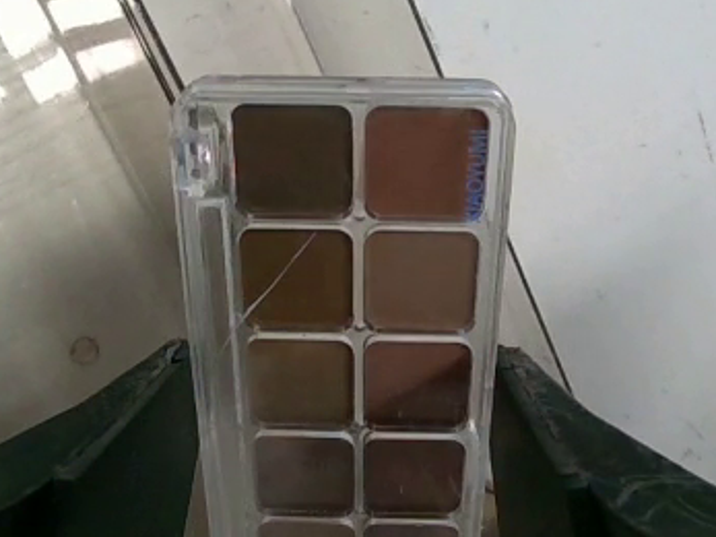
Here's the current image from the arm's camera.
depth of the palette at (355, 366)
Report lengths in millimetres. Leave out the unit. 143
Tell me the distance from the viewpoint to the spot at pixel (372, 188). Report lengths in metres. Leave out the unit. 0.129
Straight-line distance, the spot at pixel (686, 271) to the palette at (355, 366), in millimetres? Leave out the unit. 300
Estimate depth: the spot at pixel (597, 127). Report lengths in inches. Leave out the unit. 14.2
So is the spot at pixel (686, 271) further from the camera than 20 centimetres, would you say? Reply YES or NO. YES.
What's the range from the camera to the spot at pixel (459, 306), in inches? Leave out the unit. 5.4
